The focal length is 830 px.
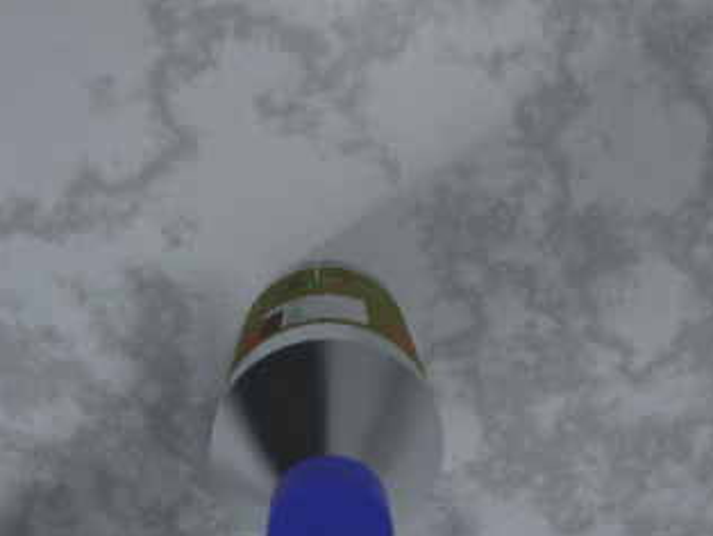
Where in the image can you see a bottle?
(325, 425)

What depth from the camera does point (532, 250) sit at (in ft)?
1.131

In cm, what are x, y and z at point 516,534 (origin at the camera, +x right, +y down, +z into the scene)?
(7.2, 12.0, 37.2)

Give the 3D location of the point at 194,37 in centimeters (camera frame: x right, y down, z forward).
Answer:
(-6.2, -8.8, 32.1)

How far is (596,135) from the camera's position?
1.101ft

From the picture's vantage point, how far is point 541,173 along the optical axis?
338 millimetres

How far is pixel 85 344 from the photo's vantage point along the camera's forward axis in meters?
0.345

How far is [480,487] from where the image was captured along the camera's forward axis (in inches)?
14.42

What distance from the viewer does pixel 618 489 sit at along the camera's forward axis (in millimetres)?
369

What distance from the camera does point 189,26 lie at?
32.0 cm

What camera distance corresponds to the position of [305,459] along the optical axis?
0.208m
